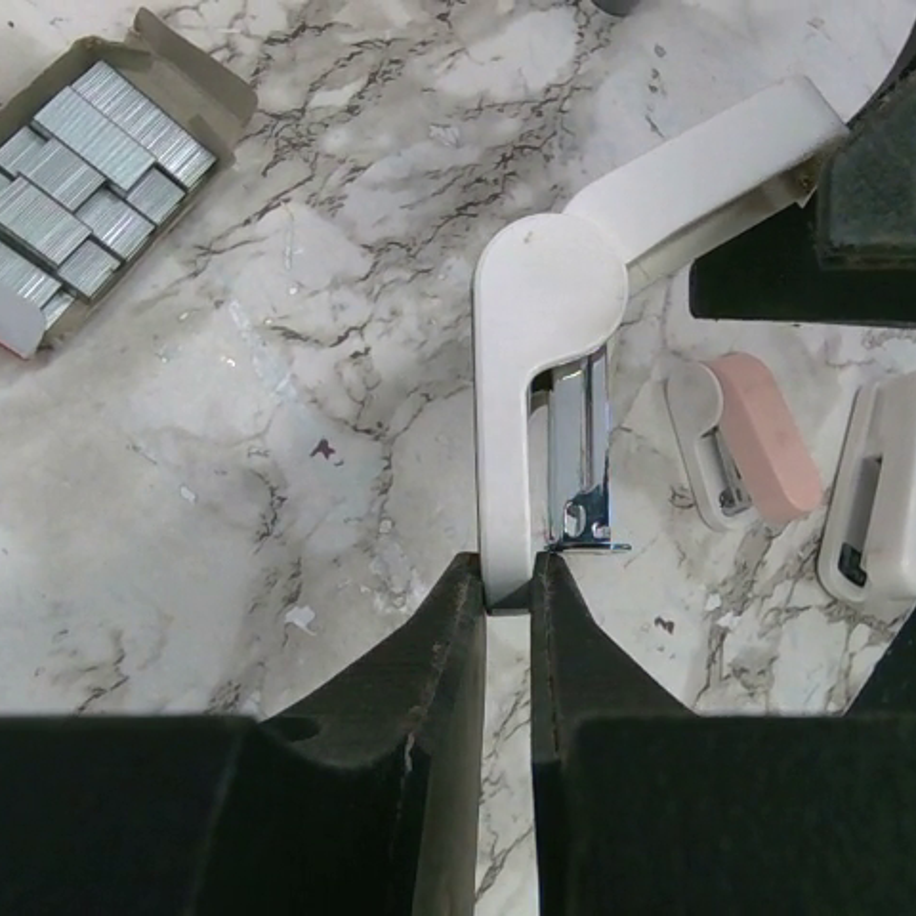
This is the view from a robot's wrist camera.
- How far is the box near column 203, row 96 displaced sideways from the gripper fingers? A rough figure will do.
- Left 85 millimetres
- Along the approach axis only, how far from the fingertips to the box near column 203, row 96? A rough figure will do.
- 136 millimetres
